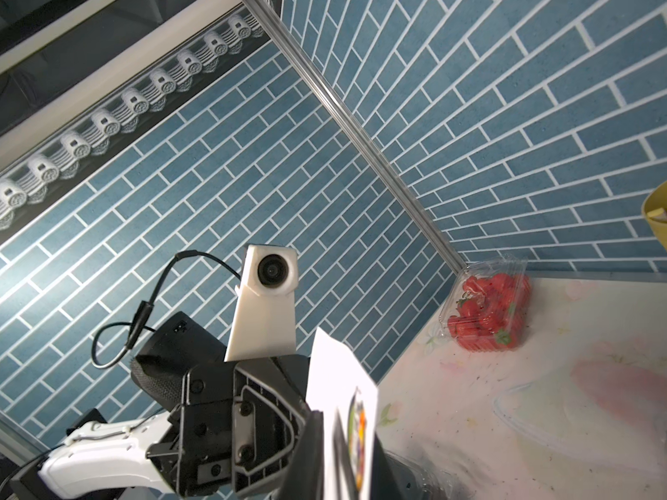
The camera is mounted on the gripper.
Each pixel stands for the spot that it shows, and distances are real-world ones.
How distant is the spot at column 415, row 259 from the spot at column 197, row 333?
That's roughly 27.7 in.
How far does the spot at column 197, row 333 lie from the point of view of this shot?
Looks like 9.5 in.
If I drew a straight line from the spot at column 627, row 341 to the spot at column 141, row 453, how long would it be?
Around 25.2 in.
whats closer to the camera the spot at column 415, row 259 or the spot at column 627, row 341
The spot at column 627, row 341.
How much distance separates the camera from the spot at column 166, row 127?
About 26.7 in from the camera.
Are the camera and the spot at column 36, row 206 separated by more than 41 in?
No
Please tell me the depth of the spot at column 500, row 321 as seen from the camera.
Approximately 20.7 in.
